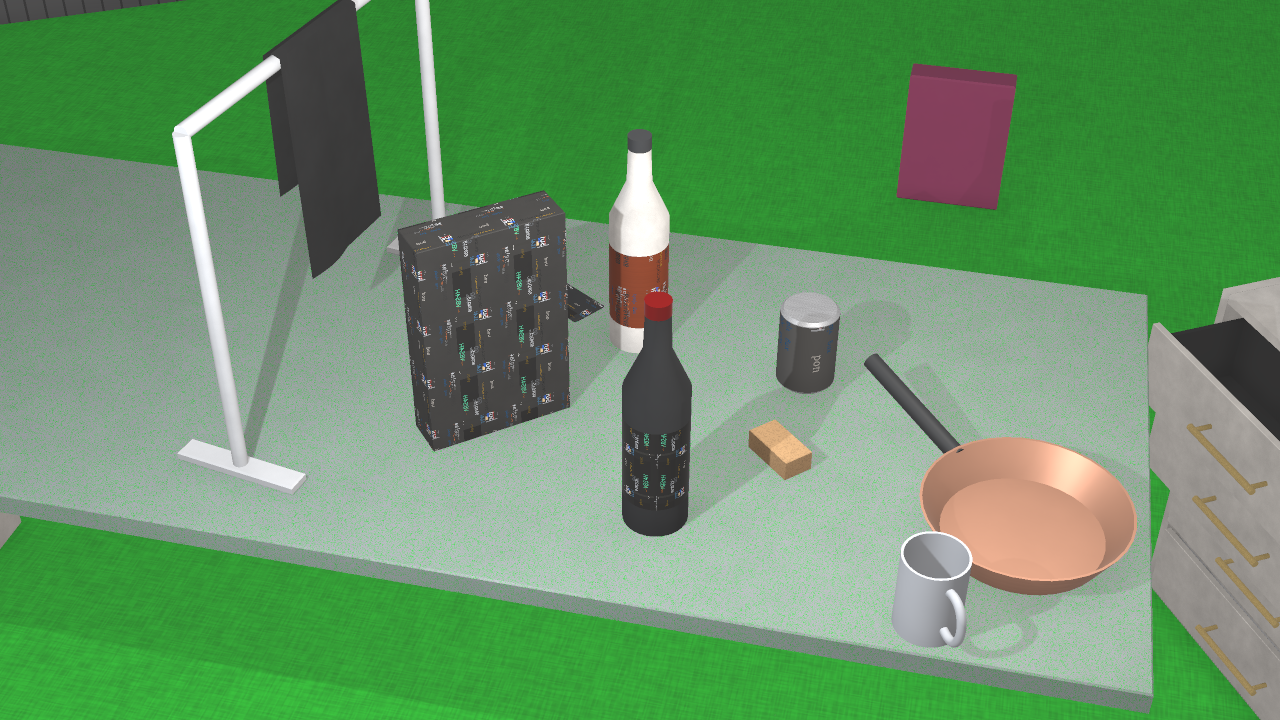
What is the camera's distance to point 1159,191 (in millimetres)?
4116

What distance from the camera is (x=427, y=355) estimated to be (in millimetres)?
1917

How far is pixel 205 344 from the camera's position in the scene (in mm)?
2174

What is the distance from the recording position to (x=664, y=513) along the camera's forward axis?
73.54 inches

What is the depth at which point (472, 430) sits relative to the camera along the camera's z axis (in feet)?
6.609

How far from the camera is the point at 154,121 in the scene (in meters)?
4.366

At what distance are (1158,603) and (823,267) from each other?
1.096m

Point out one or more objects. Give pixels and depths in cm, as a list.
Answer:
- pan (1020, 504): 192.9 cm

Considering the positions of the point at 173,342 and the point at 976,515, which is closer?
the point at 976,515

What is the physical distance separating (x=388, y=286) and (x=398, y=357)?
0.165 meters

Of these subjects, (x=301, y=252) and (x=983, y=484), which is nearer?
(x=983, y=484)

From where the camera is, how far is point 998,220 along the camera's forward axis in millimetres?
4004

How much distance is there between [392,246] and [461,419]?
0.436 m

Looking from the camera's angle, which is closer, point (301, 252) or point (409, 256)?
point (409, 256)

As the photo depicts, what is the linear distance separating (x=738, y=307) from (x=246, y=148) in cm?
235.6

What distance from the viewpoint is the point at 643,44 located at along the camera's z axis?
186.66 inches

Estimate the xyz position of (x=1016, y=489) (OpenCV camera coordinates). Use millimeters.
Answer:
(441, 152, 1950)

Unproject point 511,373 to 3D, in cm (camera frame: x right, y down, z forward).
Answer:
(-15.4, 1.6, 199.5)
